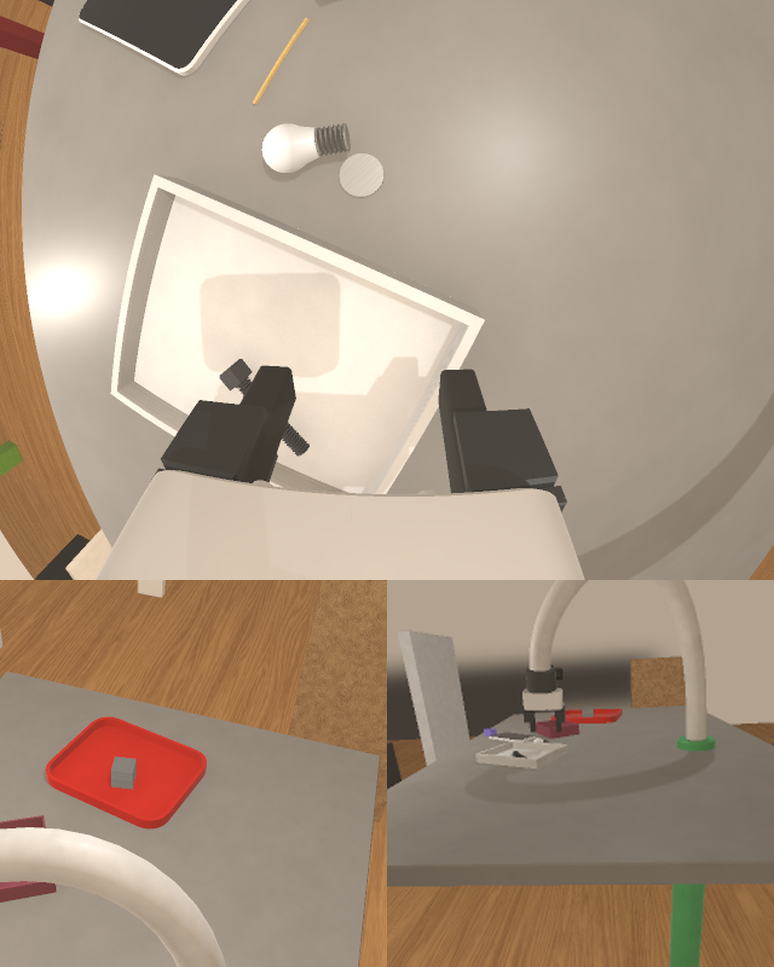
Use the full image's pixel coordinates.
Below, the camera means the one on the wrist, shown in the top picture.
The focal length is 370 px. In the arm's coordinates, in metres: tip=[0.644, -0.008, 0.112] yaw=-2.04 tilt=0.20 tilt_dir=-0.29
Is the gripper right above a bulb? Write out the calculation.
Bulb: at (302, 146)
Spot straight below the gripper: (379, 336)
Error right in the picture: about -0.032 m
Error up in the picture: about 0.090 m
Picture right, in the arm's axes = (cos(yaw), sin(yaw)) = (cos(-2.04), sin(-2.04)) = (-0.452, -0.892)
Picture up, in the arm's axes = (-sin(yaw), cos(yaw)) = (0.892, -0.452)
Move = error right * picture right + error up * picture up = -0.032 * (-0.452, -0.892) + 0.090 * (0.892, -0.452) = (0.095, -0.012) m
Target = tip + move = (0.644, -0.008) + (0.095, -0.012) = (0.739, -0.020) m
Distance to move = sqrt(0.095^2 + (-0.012)^2) = 0.096 m
Lined up (within 0.02 m)? 0.096 >= 0.02, so no
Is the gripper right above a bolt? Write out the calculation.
Bolt: at (242, 381)
Spot straight below the gripper: (379, 336)
Error right in the picture: about -0.069 m
Error up in the picture: about -0.023 m
Picture right, in the arm's axes = (cos(yaw), sin(yaw)) = (cos(-2.04), sin(-2.04)) = (-0.452, -0.892)
Picture up, in the arm's axes = (-sin(yaw), cos(yaw)) = (0.892, -0.452)
Move = error right * picture right + error up * picture up = -0.069 * (-0.452, -0.892) + (-0.023) * (0.892, -0.452) = (0.011, 0.072) m
Target = tip + move = (0.644, -0.008) + (0.011, 0.072) = (0.655, 0.064) m
Distance to move = sqrt(0.011^2 + 0.072^2) = 0.073 m
Lined up (within 0.02 m)? 0.073 >= 0.02, so no
